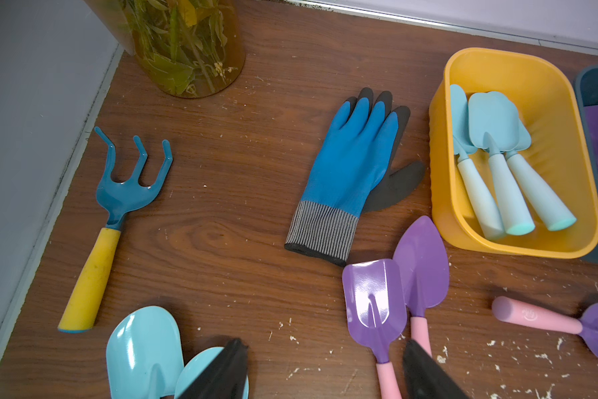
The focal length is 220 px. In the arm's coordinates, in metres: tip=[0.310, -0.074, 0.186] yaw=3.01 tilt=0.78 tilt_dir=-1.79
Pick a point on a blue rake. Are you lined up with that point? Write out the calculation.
Blue rake: at (121, 192)
Going straight down, the gripper lands at: (306, 308)
Error right in the image: about -0.235 m
Error up in the image: about 0.128 m
Image right, in the arm's axes = (cos(yaw), sin(yaw)) = (cos(3.01), sin(3.01)) = (-0.991, 0.131)
Image up, in the arm's axes = (-sin(yaw), cos(yaw)) = (-0.131, -0.991)
Move = error right * image right + error up * image up = -0.235 * (-0.991, 0.131) + 0.128 * (-0.131, -0.991) = (0.216, -0.158) m
New position = tip + move = (0.310, -0.074) + (0.216, -0.158) = (0.526, -0.232) m
Length of the move = sqrt(0.216^2 + (-0.158)^2) = 0.268 m
Lined up (within 0.02 m)? 0.268 >= 0.02, so no
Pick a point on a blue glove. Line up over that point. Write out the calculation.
Blue glove: at (349, 164)
Going straight down, the gripper lands at: (306, 308)
Error right in the image: about 0.053 m
Error up in the image: about 0.165 m
Image right, in the arm's axes = (cos(yaw), sin(yaw)) = (cos(3.01), sin(3.01)) = (-0.991, 0.131)
Image up, in the arm's axes = (-sin(yaw), cos(yaw)) = (-0.131, -0.991)
Move = error right * image right + error up * image up = 0.053 * (-0.991, 0.131) + 0.165 * (-0.131, -0.991) = (-0.074, -0.157) m
New position = tip + move = (0.310, -0.074) + (-0.074, -0.157) = (0.236, -0.231) m
Length of the move = sqrt((-0.074)^2 + (-0.157)^2) = 0.174 m
Lined up before the move (within 0.02 m)? 0.174 >= 0.02, so no
